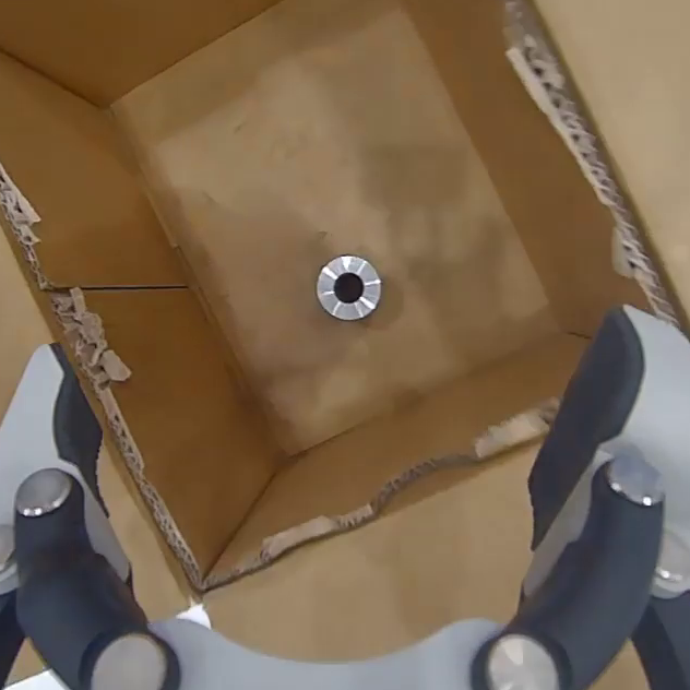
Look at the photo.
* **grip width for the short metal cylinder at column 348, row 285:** 0.039 metres
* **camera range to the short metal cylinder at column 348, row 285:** 0.324 metres
